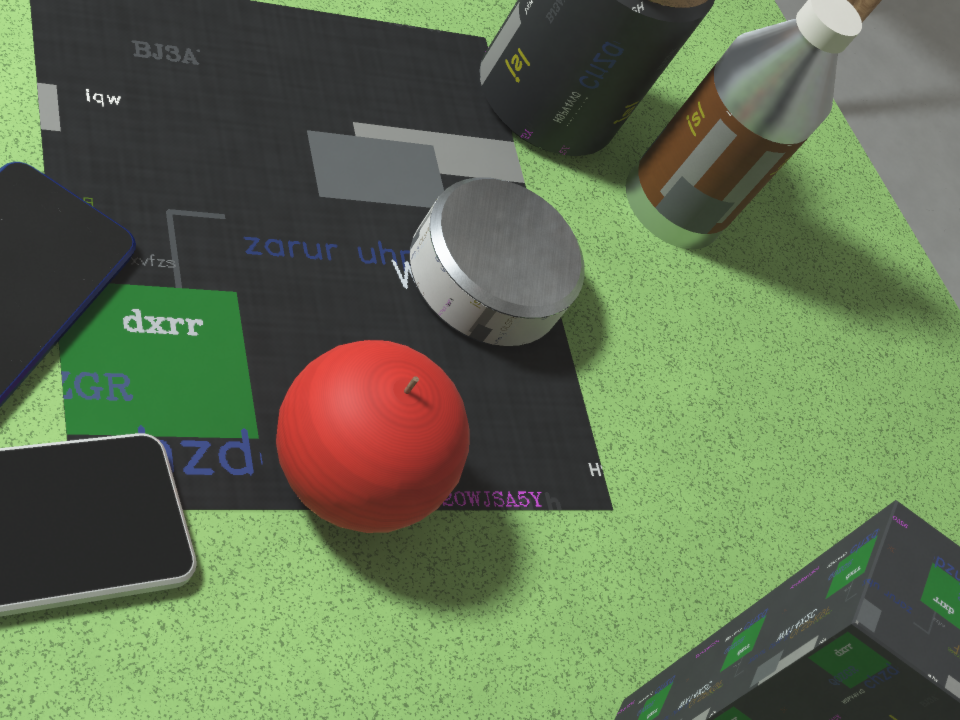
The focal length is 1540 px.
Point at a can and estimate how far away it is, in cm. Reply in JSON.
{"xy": [496, 262], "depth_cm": 75.1}
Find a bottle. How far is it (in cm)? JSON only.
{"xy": [741, 125], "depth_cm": 79.3}
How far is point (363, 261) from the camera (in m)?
0.76
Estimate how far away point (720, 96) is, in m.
0.80
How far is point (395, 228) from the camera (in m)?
0.78
